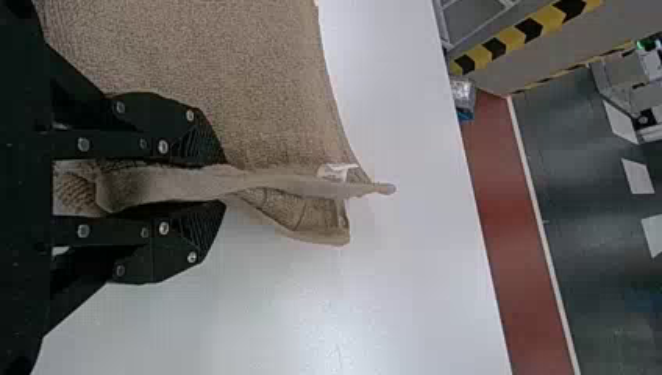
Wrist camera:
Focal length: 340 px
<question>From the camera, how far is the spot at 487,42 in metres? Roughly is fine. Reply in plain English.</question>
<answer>2.0 m from the camera.</answer>
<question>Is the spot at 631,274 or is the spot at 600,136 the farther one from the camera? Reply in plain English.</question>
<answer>The spot at 600,136, by depth.</answer>
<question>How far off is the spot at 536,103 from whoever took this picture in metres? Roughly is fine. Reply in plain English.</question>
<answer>Maybe 3.1 m.</answer>
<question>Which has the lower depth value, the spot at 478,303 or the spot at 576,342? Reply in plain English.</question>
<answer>Looks like the spot at 478,303.</answer>
